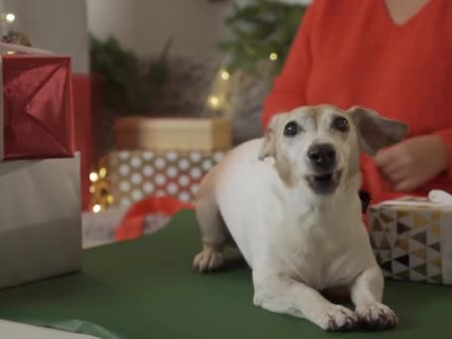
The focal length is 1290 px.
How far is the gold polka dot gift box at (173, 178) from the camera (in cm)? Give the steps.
Opposite edges: (107, 156), (223, 156)
Physical span: about 22.6 cm
Span in pixels = 223 - 107 = 116 px
Depth = focal length * physical span / span in pixels = 1290 * 22.6 / 116 = 251.3 cm
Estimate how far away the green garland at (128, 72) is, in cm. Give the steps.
Opposite edges: (90, 68), (169, 68)
Physical span: about 16.7 cm
Span in pixels = 169 - 90 = 79 px
Depth = focal length * physical span / span in pixels = 1290 * 16.7 / 79 = 272.7 cm
